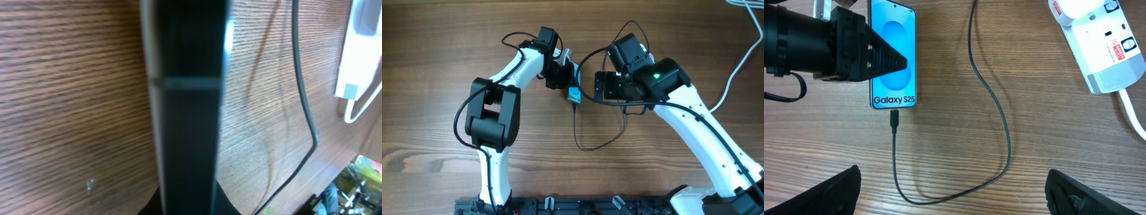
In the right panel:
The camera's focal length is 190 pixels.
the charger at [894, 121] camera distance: 29.3 cm.
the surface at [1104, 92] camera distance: 24.7 cm.
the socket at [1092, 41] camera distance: 24.5 cm.
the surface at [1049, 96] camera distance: 28.1 cm.
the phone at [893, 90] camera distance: 26.9 cm.
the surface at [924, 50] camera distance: 30.5 cm.
